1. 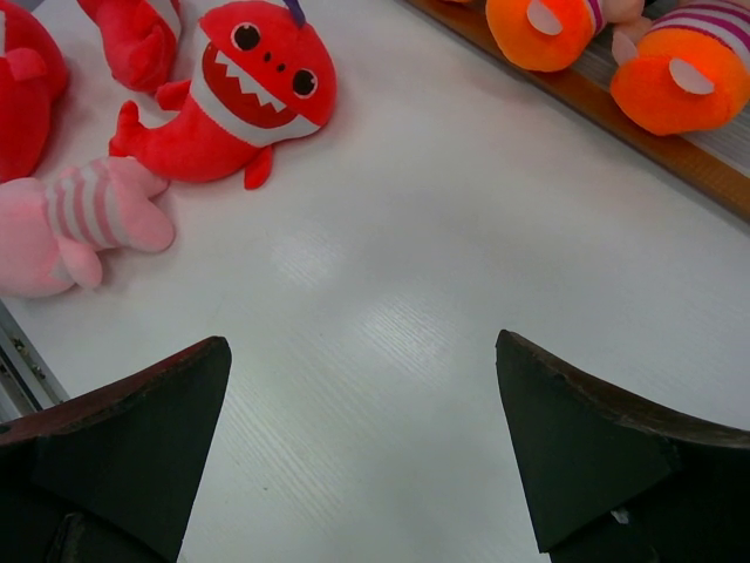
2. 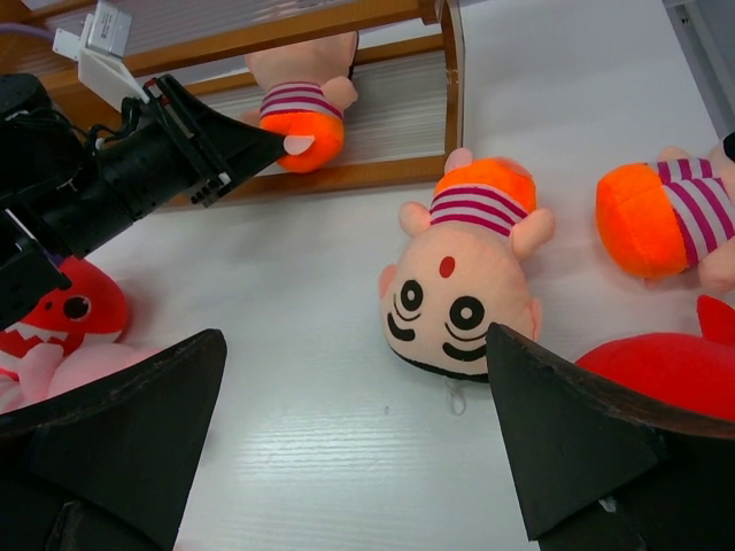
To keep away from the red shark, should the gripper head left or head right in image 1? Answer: right
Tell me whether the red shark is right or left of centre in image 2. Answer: right
